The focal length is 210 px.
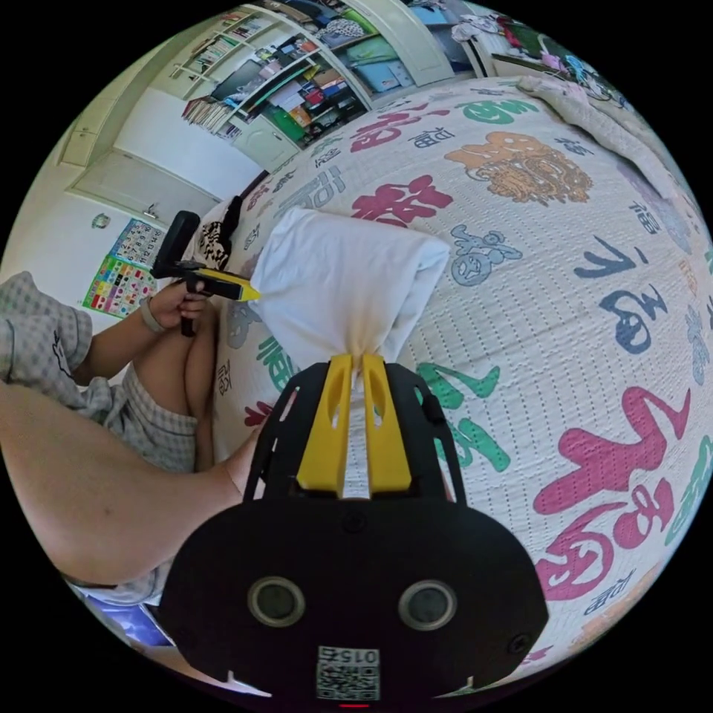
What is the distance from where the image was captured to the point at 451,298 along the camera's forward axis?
0.527ft

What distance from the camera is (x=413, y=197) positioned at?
19.8 cm

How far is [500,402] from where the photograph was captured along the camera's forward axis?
0.421 feet

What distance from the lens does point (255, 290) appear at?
262mm

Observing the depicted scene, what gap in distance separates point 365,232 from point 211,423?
0.50 metres

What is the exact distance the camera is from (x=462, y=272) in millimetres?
158

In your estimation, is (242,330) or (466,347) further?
(242,330)

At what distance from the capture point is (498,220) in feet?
0.47

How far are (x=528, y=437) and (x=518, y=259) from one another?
141 millimetres

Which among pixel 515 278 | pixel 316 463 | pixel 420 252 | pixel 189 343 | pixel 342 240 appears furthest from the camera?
pixel 189 343

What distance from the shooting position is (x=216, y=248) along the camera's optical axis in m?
0.44

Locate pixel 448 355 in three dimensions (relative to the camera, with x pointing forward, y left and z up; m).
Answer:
(0.155, -0.071, 0.005)

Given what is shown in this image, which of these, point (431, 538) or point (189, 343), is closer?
point (431, 538)

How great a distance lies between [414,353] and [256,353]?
0.24 meters

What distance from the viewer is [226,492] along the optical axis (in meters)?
0.22

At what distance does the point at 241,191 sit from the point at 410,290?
3.09m

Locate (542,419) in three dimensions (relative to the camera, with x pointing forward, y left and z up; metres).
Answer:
(0.110, -0.131, -0.040)

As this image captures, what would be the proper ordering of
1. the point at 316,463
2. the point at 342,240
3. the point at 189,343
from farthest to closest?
the point at 189,343 → the point at 342,240 → the point at 316,463

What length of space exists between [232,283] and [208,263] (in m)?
0.34

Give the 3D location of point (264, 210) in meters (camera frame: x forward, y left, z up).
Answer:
(0.405, 0.230, 0.372)

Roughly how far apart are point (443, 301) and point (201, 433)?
0.53 m

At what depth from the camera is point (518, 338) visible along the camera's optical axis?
12.8 cm

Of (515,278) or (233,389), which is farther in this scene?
(233,389)
